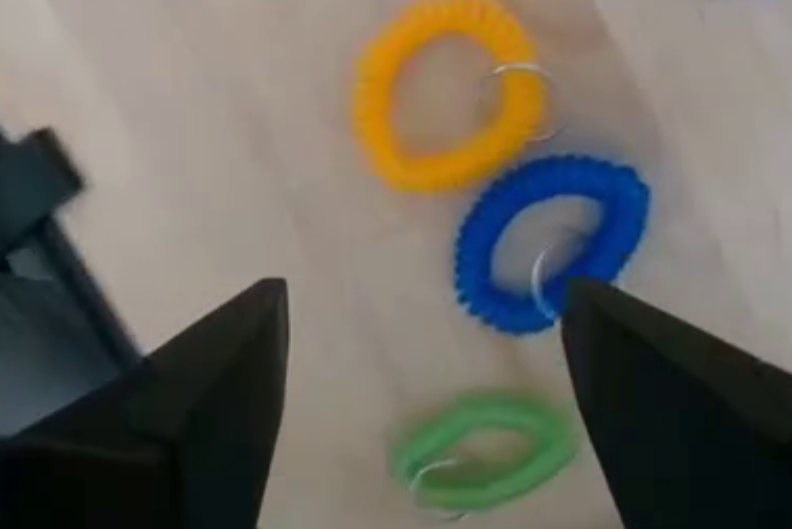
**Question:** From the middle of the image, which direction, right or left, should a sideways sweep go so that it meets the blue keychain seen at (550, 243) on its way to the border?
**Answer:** right

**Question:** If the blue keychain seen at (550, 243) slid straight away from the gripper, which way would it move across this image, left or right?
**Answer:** right

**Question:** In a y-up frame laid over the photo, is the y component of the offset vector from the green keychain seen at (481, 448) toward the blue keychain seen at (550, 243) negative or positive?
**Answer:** positive

